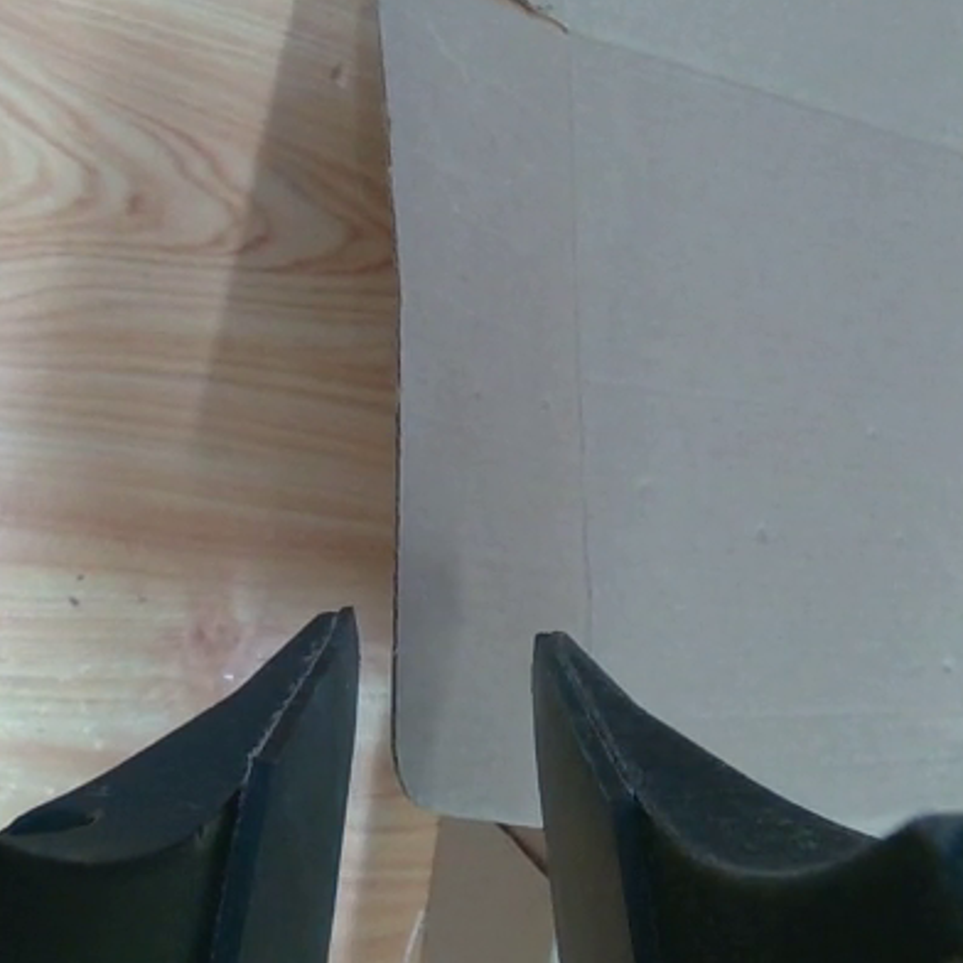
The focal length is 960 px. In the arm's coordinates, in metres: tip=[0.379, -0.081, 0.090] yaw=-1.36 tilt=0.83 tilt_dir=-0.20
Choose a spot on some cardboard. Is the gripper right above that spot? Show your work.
Cardboard: at (809, 266)
Spot straight below the gripper: (310, 556)
Gap right in the picture ~ 0.113 m
Gap up in the picture ~ 0.069 m
Picture right, in the arm's axes = (cos(yaw), sin(yaw)) = (cos(-1.36), sin(-1.36)) = (0.209, -0.978)
Picture up, in the arm's axes = (-sin(yaw), cos(yaw)) = (0.978, 0.209)
Move = gap right * picture right + gap up * picture up = 0.113 * (0.209, -0.978) + 0.069 * (0.978, 0.209) = (0.091, -0.096) m
Goal = tip + move = (0.379, -0.081) + (0.091, -0.096) = (0.470, -0.177) m
Distance to move = sqrt(0.091**2 + (-0.096)**2) = 0.132 m
Lined up (within 0.02 m)? 0.132 >= 0.02, so no
